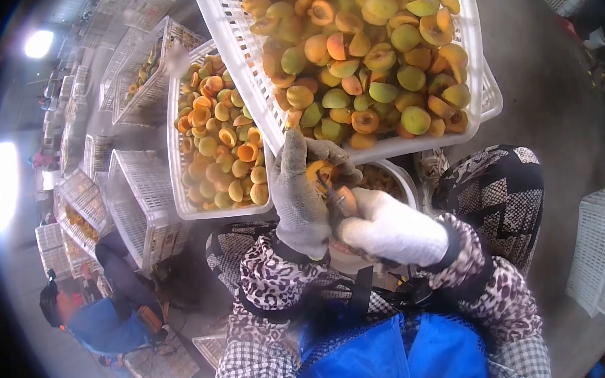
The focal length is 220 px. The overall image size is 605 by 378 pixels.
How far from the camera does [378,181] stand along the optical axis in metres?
0.585

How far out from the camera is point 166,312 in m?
0.884

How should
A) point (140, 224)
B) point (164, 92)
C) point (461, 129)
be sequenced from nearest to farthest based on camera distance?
1. point (461, 129)
2. point (164, 92)
3. point (140, 224)

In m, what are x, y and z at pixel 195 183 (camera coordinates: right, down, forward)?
(-0.310, -0.016, 0.575)

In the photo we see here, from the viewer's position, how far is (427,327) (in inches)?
6.60

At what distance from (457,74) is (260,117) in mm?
314

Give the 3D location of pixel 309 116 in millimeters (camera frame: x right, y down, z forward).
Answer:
(11, -128, 372)

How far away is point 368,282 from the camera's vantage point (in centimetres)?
37.3

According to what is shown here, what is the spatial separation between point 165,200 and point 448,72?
1.030 meters

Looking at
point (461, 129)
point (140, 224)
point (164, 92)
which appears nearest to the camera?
point (461, 129)

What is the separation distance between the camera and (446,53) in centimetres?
22.1

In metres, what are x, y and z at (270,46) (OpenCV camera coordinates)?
(-0.065, -0.261, 0.340)

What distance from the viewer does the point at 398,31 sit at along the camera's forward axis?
0.812 feet

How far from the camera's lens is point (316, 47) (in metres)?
0.294

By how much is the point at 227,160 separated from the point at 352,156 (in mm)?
312

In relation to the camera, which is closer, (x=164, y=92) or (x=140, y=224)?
(x=164, y=92)

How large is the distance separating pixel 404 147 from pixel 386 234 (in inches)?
7.89

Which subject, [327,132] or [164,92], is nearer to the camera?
[327,132]

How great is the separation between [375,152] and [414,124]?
80 mm

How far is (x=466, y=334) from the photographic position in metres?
0.145

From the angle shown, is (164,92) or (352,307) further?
(164,92)

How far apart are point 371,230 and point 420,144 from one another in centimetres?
21.0

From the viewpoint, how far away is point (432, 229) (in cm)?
18.6
